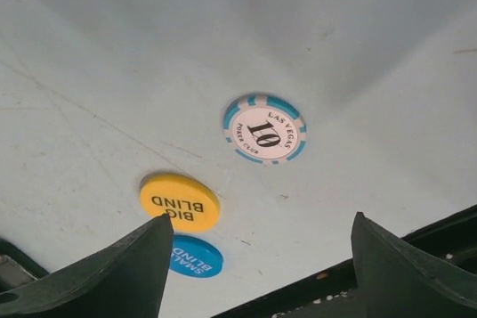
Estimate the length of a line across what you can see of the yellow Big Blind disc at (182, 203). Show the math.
Physical size ≈ 5.2 cm
Opposite edges: (141, 182), (218, 221)
Size in pixels = √((218 - 141)² + (221 - 182)²) = 86 px
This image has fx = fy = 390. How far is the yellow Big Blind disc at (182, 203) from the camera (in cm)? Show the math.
Distance = focal length × physical size / size in pixels = 390 × 5.2 / 86 = 23.6 cm
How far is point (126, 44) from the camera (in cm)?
16.4
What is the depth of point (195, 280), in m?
0.318
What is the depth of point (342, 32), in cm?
14.5
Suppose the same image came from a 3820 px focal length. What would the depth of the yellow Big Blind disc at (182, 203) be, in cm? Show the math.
Distance = focal length × physical size / size in pixels = 3820 × 5.2 / 86 = 231.0 cm
